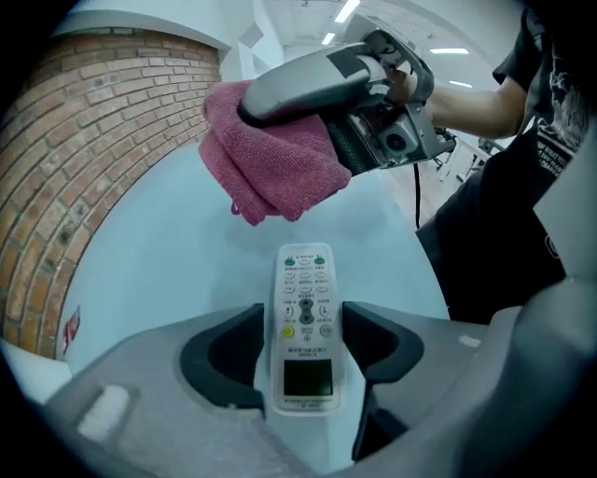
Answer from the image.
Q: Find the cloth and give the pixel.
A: 275,159
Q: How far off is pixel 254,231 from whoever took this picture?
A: around 6.3 inches
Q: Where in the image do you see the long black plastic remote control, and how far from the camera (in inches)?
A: This photo doesn't show any long black plastic remote control.
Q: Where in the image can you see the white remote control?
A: 306,327
